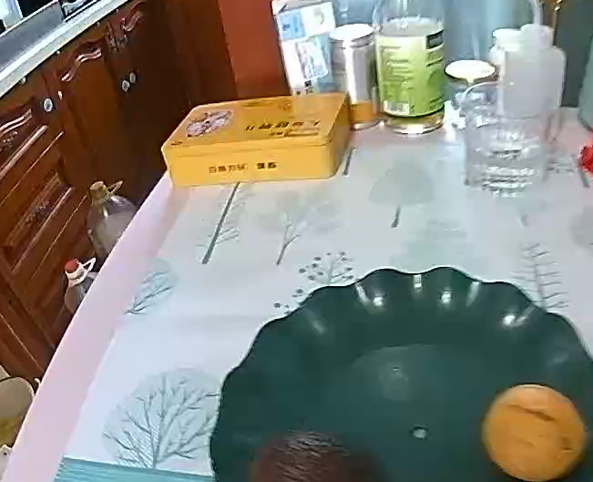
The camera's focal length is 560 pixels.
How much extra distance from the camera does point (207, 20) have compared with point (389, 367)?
165.7 centimeters

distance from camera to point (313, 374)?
36.0 centimeters

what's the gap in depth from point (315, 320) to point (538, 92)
13.6 centimeters

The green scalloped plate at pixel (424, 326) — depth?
37.0 centimeters

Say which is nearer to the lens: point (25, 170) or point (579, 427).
point (579, 427)

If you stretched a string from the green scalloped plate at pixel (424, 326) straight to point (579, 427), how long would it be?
13.5 centimeters

